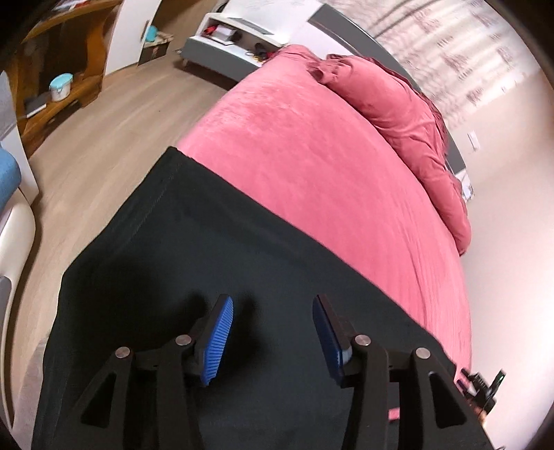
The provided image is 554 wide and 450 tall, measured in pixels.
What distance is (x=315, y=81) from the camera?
1.989ft

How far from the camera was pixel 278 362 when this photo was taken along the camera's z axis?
0.15m

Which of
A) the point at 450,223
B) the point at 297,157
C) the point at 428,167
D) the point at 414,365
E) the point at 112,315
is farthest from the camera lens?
the point at 450,223

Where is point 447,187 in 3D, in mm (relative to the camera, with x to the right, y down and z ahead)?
(957, -287, 851)

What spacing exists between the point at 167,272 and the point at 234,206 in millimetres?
80

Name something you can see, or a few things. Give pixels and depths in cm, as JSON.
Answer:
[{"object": "pants", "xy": [207, 277], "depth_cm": 15.4}, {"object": "pink bed", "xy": [329, 166], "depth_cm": 34.8}]

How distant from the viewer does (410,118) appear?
69.5 centimetres

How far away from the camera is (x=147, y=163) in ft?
2.10

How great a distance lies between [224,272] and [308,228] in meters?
0.13

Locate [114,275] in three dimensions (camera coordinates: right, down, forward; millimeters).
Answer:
(-115, 26, 120)

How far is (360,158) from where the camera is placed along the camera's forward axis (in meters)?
0.46

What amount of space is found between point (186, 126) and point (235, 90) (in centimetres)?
60.5

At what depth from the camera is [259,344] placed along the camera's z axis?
15.2cm

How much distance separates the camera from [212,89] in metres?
1.00

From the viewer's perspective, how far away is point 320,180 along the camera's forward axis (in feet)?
1.03

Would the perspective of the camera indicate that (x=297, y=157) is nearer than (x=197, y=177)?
No

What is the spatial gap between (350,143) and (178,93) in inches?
37.93

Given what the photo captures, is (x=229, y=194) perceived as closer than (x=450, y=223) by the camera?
Yes
